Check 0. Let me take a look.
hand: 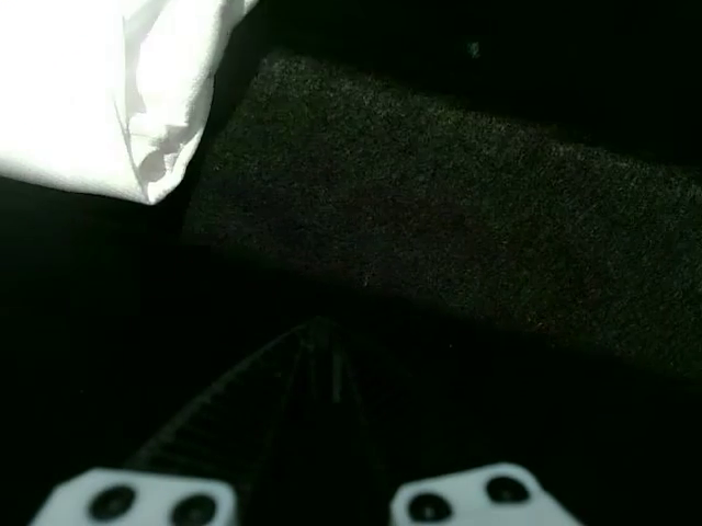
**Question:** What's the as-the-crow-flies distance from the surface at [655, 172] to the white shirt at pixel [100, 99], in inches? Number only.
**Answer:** 8.4

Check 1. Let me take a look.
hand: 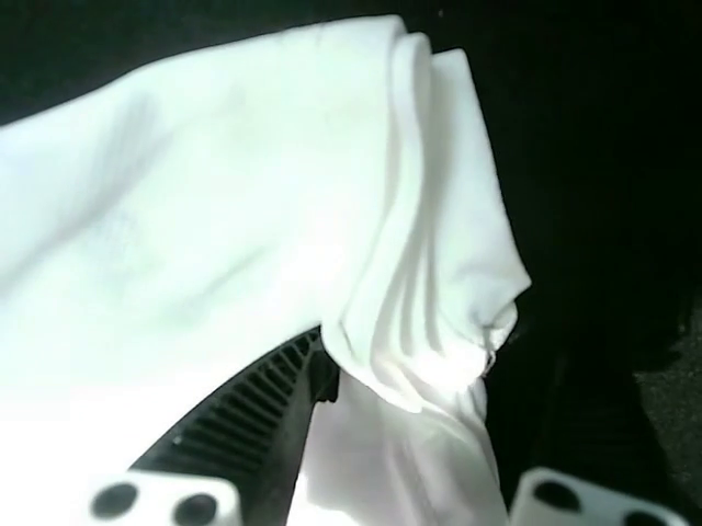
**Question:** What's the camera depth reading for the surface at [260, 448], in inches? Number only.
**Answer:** 3.5

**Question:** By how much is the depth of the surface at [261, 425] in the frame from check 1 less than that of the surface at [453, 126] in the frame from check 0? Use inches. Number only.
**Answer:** 4.0

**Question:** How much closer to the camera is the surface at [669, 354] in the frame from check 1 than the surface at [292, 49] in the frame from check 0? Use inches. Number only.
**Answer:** 2.6

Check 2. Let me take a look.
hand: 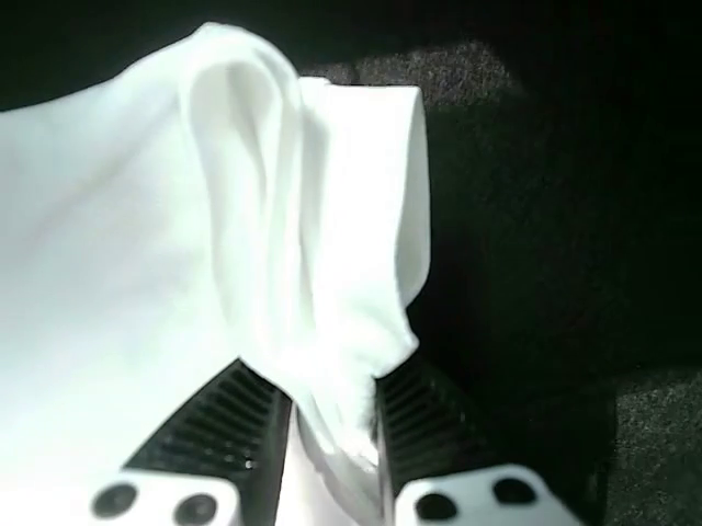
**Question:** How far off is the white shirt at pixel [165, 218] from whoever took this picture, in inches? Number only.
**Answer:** 5.8

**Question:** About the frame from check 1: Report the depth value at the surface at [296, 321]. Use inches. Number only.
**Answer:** 4.9

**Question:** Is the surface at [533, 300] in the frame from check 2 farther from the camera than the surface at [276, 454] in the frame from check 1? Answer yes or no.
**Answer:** yes

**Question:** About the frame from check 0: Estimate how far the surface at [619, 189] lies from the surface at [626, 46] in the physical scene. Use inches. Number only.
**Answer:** 2.2

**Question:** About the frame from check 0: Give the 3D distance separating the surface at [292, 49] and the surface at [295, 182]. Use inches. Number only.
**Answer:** 2.0

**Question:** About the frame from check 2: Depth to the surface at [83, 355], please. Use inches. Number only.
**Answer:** 6.0

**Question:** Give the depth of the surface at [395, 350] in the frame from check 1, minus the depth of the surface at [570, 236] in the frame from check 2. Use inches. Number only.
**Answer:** -1.6

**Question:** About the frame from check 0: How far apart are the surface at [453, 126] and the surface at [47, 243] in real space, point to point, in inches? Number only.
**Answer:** 6.5

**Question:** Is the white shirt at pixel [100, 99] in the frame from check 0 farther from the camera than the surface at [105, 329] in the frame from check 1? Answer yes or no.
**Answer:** yes

